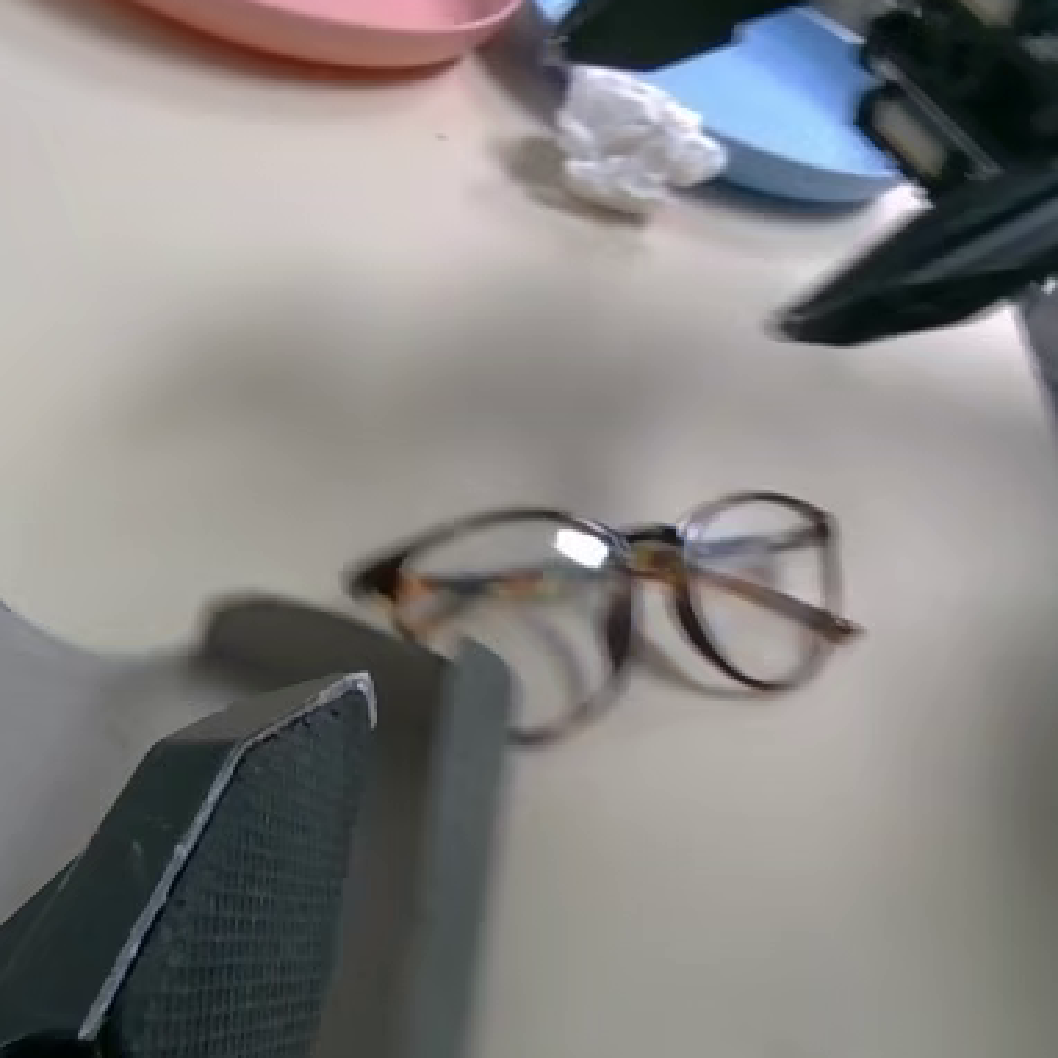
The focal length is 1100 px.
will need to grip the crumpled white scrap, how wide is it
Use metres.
~0.060 m.
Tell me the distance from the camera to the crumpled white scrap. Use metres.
~0.387 m.
